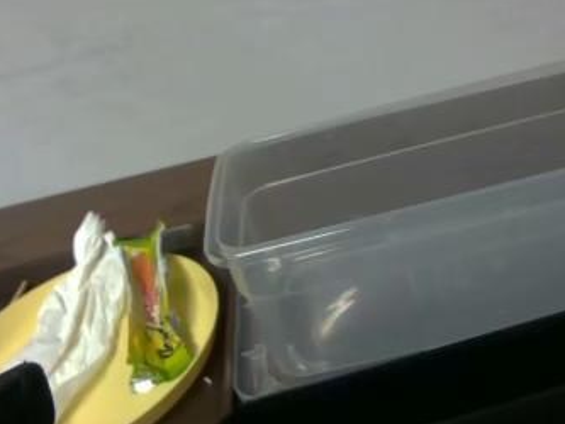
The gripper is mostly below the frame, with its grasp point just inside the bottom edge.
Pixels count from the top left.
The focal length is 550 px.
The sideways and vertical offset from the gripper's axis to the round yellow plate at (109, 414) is 12.2 cm left and 16.7 cm down.
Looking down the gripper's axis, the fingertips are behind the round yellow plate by 16.9 cm.
